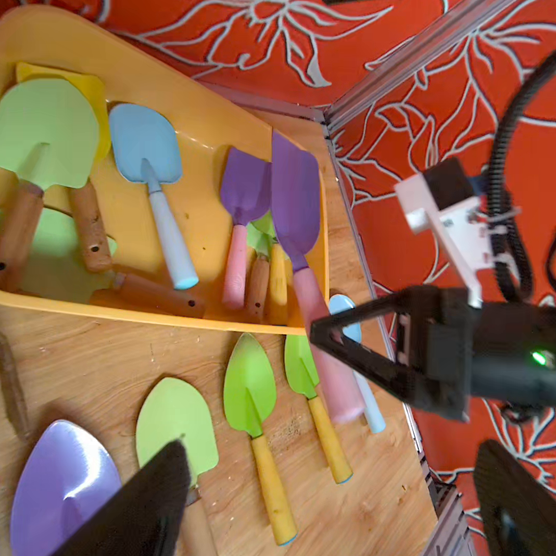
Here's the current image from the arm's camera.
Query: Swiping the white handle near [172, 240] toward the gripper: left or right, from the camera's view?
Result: right
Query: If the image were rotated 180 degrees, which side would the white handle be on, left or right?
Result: right
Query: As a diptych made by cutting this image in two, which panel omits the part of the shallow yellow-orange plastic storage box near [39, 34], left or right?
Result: right
